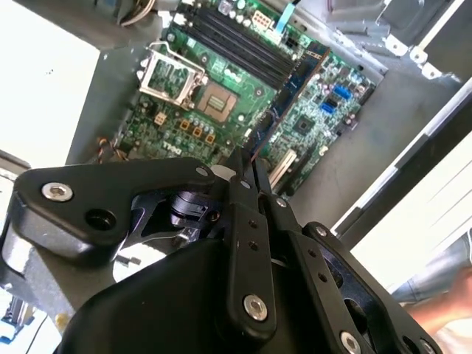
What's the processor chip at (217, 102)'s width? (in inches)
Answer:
1.5
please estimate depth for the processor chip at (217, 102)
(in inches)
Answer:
14.3
